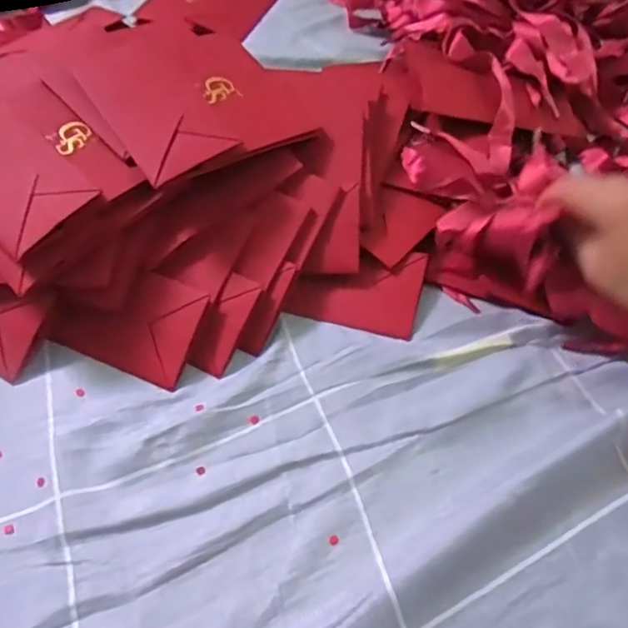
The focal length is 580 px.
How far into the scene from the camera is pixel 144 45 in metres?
0.460

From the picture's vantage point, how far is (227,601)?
314 mm

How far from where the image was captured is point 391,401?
1.253 ft

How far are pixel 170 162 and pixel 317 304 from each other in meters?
0.142

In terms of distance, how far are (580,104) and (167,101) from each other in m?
0.360

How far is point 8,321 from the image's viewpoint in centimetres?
40.2

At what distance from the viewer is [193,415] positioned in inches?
14.69

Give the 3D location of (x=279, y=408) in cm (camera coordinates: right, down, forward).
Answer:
(-2.3, 6.2, 38.1)

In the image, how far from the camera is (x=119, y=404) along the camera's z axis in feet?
1.255

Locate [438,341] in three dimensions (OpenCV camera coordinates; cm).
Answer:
(8.7, 1.9, 40.8)

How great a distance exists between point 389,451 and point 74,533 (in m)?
0.191

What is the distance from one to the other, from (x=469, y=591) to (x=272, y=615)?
106 millimetres

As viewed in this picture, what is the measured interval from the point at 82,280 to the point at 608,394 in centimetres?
35.2

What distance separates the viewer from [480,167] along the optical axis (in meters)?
0.465

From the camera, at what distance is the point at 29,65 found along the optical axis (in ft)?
1.565

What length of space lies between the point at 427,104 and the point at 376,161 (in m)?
0.089

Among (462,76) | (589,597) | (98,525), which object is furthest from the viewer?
(462,76)

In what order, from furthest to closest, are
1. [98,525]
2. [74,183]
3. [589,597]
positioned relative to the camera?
[74,183] → [98,525] → [589,597]

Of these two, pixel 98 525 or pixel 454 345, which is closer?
pixel 98 525

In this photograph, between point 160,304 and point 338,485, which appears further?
point 160,304

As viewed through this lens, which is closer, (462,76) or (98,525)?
(98,525)

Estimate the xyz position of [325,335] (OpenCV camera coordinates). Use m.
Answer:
(0.008, 0.015, 0.413)

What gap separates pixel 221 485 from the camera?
352 millimetres
